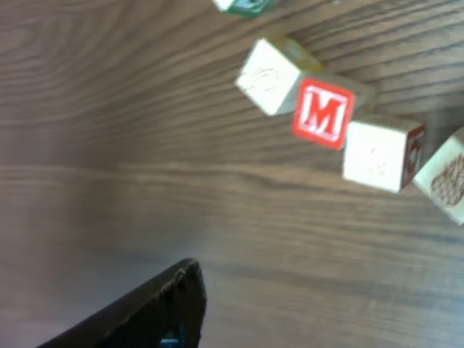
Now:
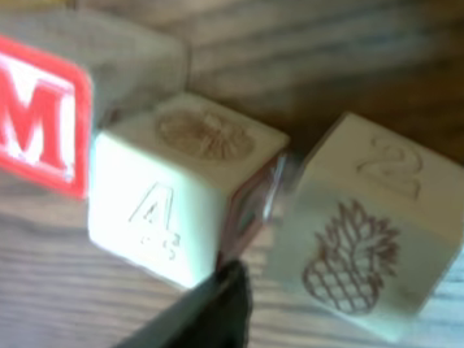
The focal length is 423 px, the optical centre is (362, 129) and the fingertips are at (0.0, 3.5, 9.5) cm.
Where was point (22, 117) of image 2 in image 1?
[320, 114]
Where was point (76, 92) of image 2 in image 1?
[347, 102]
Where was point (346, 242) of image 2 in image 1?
[456, 171]
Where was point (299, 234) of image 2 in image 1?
[438, 163]
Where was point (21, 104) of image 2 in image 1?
[321, 108]
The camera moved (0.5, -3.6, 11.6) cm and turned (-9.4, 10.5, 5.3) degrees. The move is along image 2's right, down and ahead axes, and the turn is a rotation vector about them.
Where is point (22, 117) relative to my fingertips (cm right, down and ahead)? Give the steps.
Same point in image 1: (320, 114)
Lens distortion: small
Corrected for the turn = (320, 114) rotated by (9.4, -10.5, -5.3) degrees = (233, 49)
Shift in x = 233 − 22 = 211 px
Pixels from centre = 233 − 362 = -129 px
Depth = (focal length × move right − pixels from centre × move ahead) / shift = (423 × 0.5 − (-129) × 11.6) / 211 = (211.5 − (-1496.4)) / 211 = 1707.9 / 211 = 8.1 cm
Right of the camera = (x − centre x) × depth / focal length = (22 − 362) × 8.1 / 423 = -6.5 cm
Down from the camera = (y − centre y) × depth / focal length = (117 − 129) × 8.1 / 423 = -0.2 cm
From the fingertips = (right, down, depth) − fingertips = (-6.5, -0.2, 8.1) − (0.0, 3.5, 9.5) = (-6.5, -3.7, -1.4) cm
If I closed now, would that point be between the fingertips? no
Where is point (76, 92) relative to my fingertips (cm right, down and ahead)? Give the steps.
Same point in image 1: (347, 102)
Lens distortion: small
Corrected for the turn = (347, 102) rotated by (9.4, -10.5, -5.3) degrees = (261, 35)
Shift in x = 261 − 76 = 185 px
Pixels from centre = 261 − 362 = -101 px
Depth = (focal length × move right − pixels from centre × move ahead) / shift = (423 × 0.5 − (-101) × 11.6) / 185 = (211.5 − (-1171.6)) / 185 = 1383.1 / 185 = 7.5 cm
Right of the camera = (x − centre x) × depth / focal length = (76 − 362) × 7.5 / 423 = -5.1 cm
Down from the camera = (y − centre y) × depth / focal length = (92 − 129) × 7.5 / 423 = -0.7 cm
From the fingertips = (right, down, depth) − fingertips = (-5.1, -0.7, 7.5) − (0.0, 3.5, 9.5) = (-5.1, -4.2, -2.0) cm
If I closed now, would that point be between the fingertips? no
